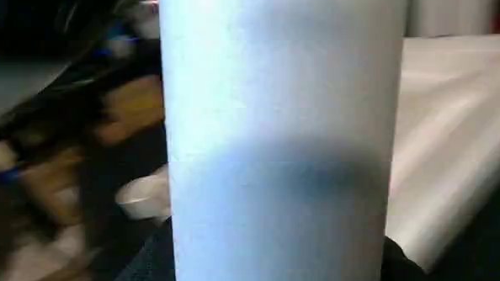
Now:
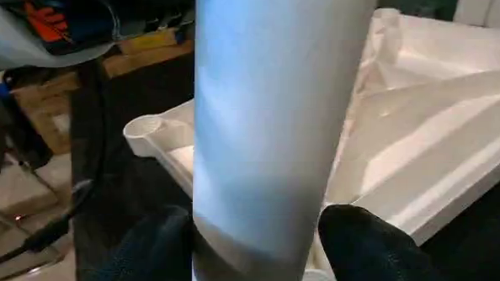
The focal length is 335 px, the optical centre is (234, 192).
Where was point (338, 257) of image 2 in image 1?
on the gripper
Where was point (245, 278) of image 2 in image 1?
out of view
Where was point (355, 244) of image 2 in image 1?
on the gripper
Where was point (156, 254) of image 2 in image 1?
on the gripper
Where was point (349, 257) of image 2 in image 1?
on the gripper
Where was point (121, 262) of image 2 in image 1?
on the gripper
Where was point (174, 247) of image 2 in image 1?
on the gripper
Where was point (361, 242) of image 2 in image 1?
on the gripper
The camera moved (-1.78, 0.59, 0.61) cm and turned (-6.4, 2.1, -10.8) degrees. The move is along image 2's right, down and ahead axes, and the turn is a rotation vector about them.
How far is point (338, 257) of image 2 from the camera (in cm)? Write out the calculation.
Same point in image 1: it moves with the camera, so can't triangulate
Depth ≈ 8.9 cm
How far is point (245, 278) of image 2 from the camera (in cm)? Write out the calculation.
Same point in image 1: out of view, so can't triangulate
Depth ≈ 9.7 cm
